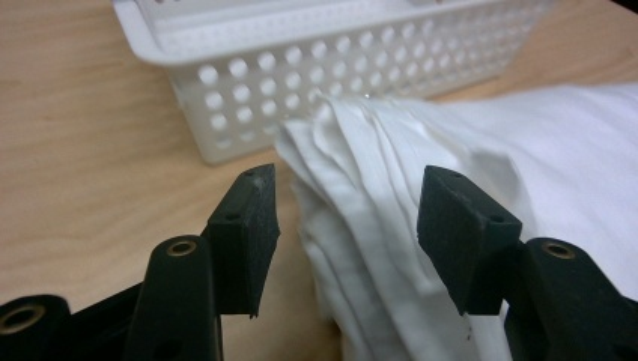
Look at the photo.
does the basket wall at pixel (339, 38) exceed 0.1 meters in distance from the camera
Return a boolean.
true
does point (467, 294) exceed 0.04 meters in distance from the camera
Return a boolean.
true
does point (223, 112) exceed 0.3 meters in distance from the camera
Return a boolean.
false
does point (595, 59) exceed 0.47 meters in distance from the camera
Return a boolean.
false
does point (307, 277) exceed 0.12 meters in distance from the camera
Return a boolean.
true
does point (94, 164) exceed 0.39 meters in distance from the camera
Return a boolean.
false
